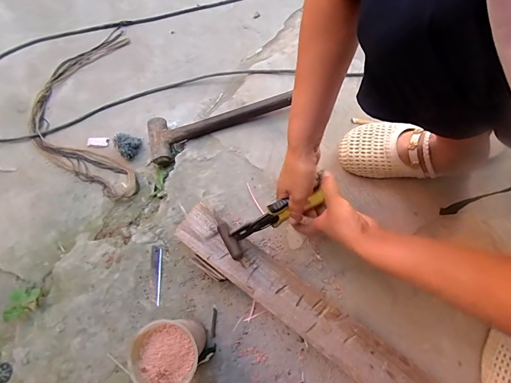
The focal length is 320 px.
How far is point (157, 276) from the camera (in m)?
0.575
